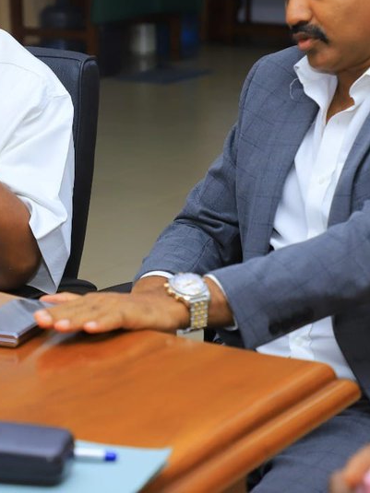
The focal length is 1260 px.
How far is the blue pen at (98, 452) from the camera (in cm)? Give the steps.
Opposite edges: (73, 451), (118, 456)
True span across the view ≈ 3.7 cm
Span in pixels = √((118 - 73)² + (456 - 451)²) = 45 px
Depth = focal length × true span / span in pixels = 1260 × 3.7 / 45 = 103.6 cm
